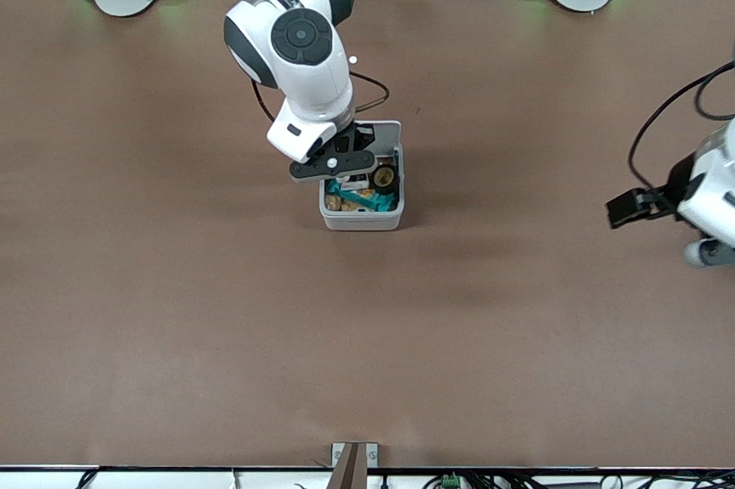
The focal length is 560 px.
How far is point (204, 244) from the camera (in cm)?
110.9
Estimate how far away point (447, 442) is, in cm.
97.1
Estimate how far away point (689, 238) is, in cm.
109.2
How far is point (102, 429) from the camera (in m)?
0.990
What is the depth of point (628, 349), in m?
1.019
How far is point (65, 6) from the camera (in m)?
1.312
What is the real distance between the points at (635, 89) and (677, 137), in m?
0.132
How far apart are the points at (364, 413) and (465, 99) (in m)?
0.665
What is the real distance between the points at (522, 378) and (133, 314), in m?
0.729
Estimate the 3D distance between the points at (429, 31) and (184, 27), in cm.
56.2
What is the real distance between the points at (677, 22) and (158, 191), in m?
1.200
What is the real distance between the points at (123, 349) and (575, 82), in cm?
106.9
